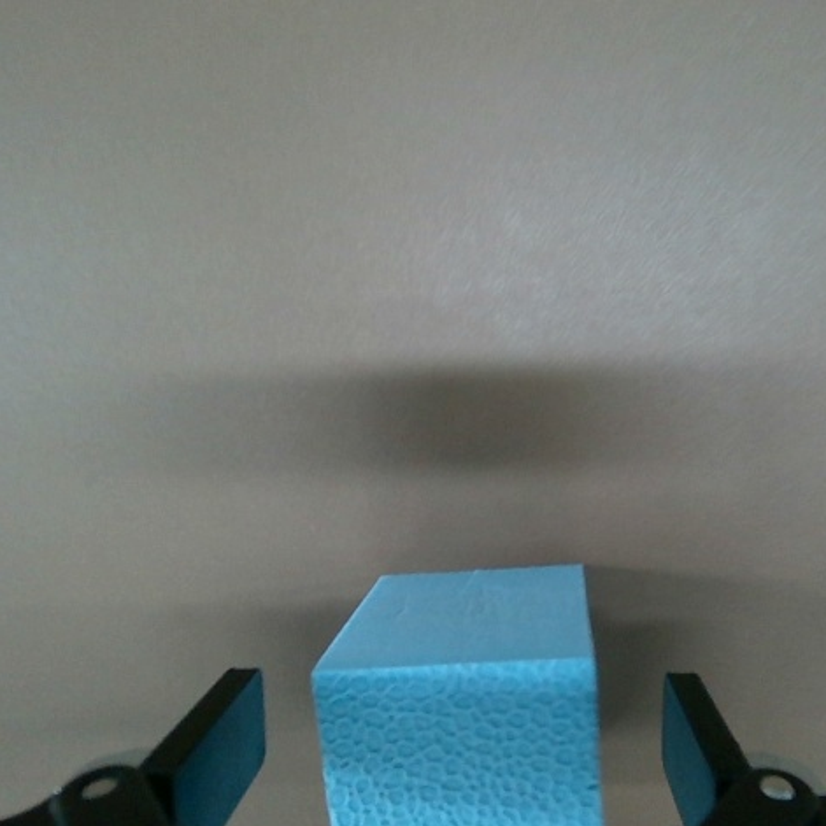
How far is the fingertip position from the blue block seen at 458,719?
around 3.0 cm
